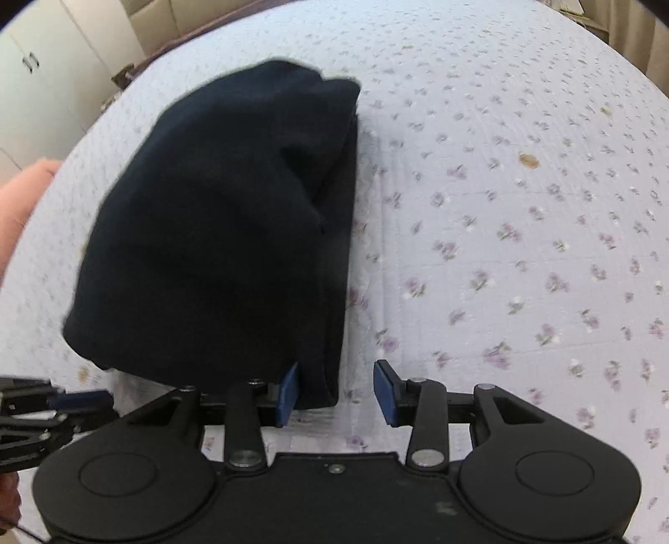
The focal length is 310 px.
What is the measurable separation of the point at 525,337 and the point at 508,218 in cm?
9.3

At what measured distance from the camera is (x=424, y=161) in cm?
24.8

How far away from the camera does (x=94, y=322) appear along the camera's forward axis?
0.516 ft

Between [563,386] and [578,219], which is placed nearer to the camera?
[563,386]

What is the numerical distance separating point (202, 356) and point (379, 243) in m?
0.141

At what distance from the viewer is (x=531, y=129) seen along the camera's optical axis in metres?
0.238

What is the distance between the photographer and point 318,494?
0.165 ft

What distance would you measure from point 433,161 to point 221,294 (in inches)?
8.03

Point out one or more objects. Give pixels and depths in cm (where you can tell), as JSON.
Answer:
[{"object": "quilt", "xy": [522, 218], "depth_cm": 19.9}, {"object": "pink cushion", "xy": [21, 196]}]

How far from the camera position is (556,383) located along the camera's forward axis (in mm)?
144

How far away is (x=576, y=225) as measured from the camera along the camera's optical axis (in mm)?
184

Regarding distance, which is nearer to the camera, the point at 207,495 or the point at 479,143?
the point at 207,495

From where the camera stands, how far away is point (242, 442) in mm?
63

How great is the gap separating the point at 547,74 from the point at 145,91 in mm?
1085

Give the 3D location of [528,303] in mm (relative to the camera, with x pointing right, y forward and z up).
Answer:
(120, 170, -7)

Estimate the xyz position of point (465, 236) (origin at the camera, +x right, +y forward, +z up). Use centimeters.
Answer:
(8.9, 20.5, 4.0)

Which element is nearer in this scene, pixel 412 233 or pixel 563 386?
pixel 563 386

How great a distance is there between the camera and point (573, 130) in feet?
0.737
